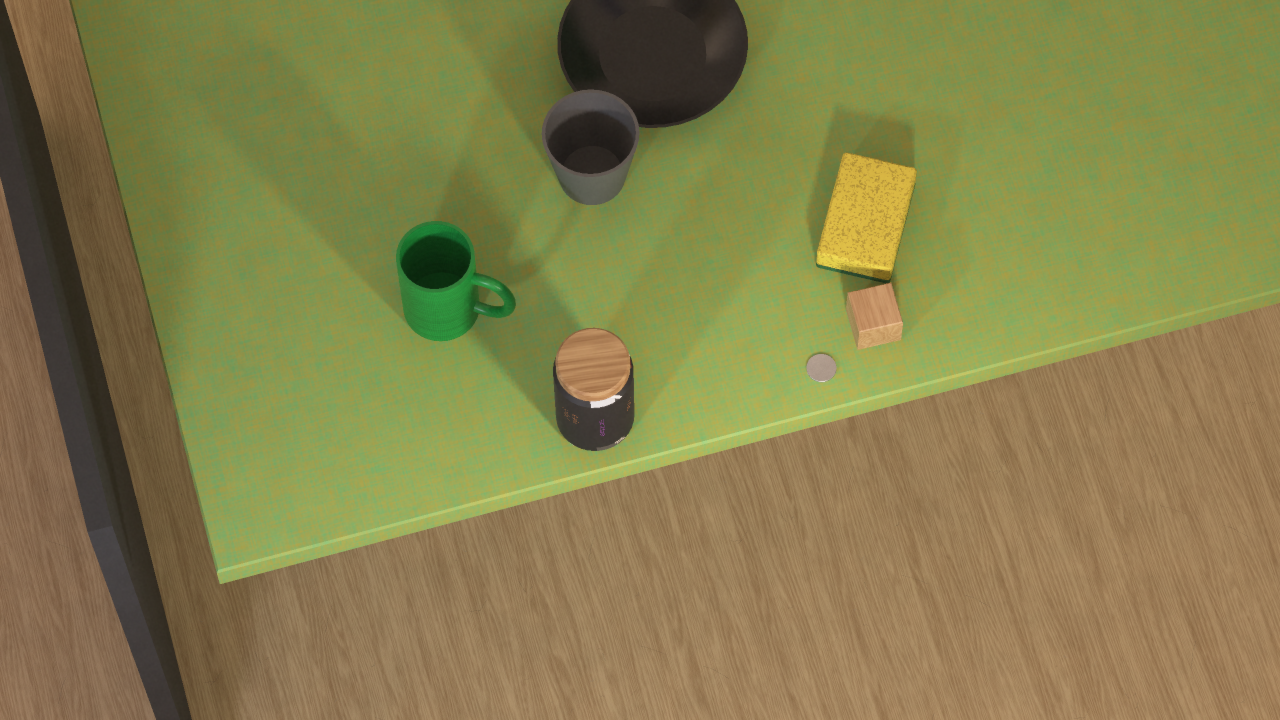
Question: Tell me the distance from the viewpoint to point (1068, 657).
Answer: ~4.05 m

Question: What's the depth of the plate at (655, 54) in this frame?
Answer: ~3.56 m

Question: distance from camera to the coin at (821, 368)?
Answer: ~3.44 m

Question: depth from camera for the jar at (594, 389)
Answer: ~3.31 m

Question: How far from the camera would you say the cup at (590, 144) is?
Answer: ~3.52 m

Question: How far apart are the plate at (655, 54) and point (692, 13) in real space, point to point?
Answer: ~0.05 m

